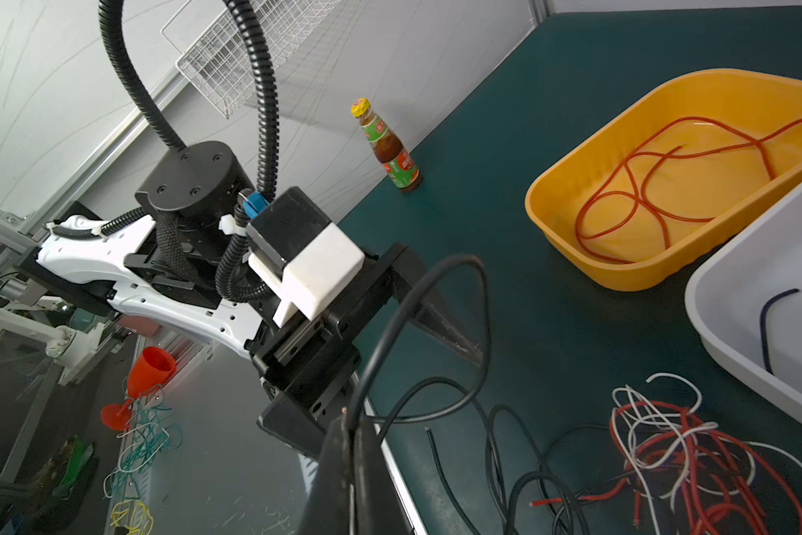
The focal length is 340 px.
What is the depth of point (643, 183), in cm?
40.7
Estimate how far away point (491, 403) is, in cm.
38.0
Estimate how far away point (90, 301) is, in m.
0.430
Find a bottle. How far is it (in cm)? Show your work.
Pixel: (393, 157)
Edge pixels: (356, 101), (414, 188)
Span in the image = sqrt((414 - 356)**2 + (188 - 101)**2) = 105 px
True span ~ 19.0 cm
Distance = focal length * true span / span in the image = 340 * 19.0 / 105 = 61.5 cm
